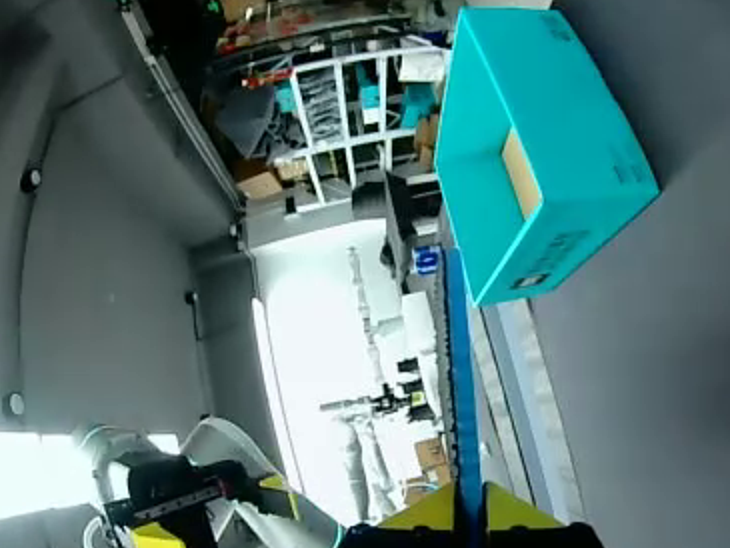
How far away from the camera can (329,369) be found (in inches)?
178.06

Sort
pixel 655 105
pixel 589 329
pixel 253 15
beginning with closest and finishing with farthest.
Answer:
pixel 655 105 → pixel 589 329 → pixel 253 15

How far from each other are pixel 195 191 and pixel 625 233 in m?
4.602

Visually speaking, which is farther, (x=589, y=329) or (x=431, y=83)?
(x=431, y=83)

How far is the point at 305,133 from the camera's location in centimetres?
380.4

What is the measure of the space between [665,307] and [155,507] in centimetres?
52.0

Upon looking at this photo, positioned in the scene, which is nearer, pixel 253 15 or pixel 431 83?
pixel 253 15

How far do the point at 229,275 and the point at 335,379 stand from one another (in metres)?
1.812

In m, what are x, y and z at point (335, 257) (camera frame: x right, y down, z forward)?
(-0.346, -0.196, 4.816)

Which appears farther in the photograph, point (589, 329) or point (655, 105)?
point (589, 329)

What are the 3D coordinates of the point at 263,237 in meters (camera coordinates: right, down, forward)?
(-1.253, -0.463, 5.026)

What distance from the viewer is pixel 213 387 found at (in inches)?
183.56

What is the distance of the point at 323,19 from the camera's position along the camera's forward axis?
2.973m

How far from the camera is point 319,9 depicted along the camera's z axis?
3042mm

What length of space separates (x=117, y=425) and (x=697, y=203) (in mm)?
3807

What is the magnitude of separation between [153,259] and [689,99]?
4.741 meters

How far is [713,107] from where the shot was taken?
244mm

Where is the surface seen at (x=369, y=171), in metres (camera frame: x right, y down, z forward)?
(0.011, -1.185, 4.780)

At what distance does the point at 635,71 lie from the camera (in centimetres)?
33.6

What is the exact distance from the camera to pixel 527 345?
0.857m

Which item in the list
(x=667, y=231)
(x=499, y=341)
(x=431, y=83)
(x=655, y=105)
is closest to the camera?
(x=655, y=105)

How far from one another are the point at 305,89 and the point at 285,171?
156.1 centimetres

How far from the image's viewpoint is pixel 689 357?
331mm
